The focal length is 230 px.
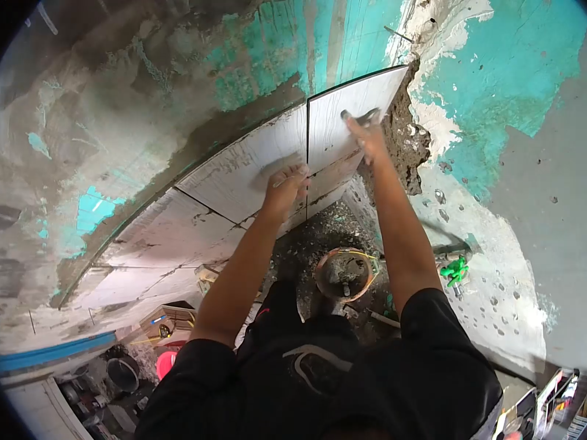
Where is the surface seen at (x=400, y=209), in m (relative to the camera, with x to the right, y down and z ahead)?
(0.186, -0.019, 0.361)

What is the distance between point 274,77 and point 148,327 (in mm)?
1384

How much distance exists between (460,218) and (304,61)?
527mm

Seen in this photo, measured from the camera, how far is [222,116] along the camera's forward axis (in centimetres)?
27.8

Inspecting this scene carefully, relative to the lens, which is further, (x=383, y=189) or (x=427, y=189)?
(x=427, y=189)

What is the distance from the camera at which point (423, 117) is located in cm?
40.7

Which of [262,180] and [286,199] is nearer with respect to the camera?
[286,199]

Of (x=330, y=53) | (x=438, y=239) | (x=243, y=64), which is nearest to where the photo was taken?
(x=243, y=64)

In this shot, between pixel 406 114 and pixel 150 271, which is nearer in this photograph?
pixel 406 114

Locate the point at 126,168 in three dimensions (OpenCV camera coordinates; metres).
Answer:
(-0.221, -0.068, 0.233)

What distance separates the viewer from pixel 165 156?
0.888 ft

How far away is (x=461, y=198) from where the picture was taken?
436mm

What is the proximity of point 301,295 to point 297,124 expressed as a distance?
109.9 cm

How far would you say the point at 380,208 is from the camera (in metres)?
0.389

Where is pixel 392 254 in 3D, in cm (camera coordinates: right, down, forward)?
(16.7, 5.9, 35.3)

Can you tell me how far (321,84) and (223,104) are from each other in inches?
6.82

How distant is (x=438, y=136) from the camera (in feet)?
1.321

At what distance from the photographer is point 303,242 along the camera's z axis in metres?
1.356

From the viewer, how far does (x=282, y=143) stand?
1.364 ft

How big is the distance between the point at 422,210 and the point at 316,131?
44.4 cm

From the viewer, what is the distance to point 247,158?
1.277 ft

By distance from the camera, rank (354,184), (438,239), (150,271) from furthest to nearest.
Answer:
1. (354,184)
2. (438,239)
3. (150,271)

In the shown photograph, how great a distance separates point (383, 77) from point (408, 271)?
1.213ft
